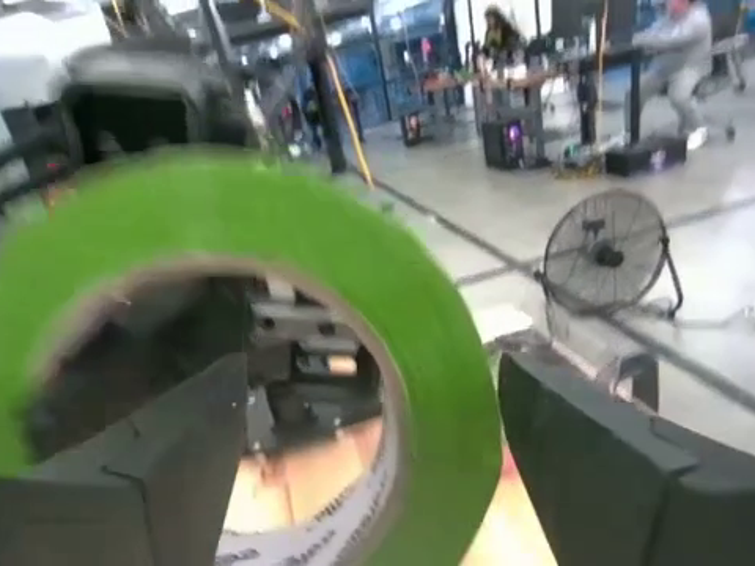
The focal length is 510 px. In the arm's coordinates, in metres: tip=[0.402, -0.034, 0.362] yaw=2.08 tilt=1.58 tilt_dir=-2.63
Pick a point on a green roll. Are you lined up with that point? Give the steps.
Green roll: pixel (176, 214)
Where the gripper would land if lowered vertically: (376, 373)
Offset right in the image ≈ -0.032 m
Offset up in the image ≈ 0.002 m
Image right, in the arm's axes = (cos(yaw), sin(yaw)) = (cos(2.08), sin(2.08)) = (-0.487, 0.873)
Image up, in the arm's axes = (-sin(yaw), cos(yaw)) = (-0.873, -0.487)
Move = offset right × image right + offset up × image up = -0.032 × (-0.487, 0.873) + 0.002 × (-0.873, -0.487) = (0.014, -0.029) m
New position = tip + move = (0.402, -0.034) + (0.014, -0.029) = (0.416, -0.063) m
Length of the move = √(0.014² + (-0.029)²) = 0.032 m
Lined up (within 0.02 m)? 0.032 ≥ 0.02, so no
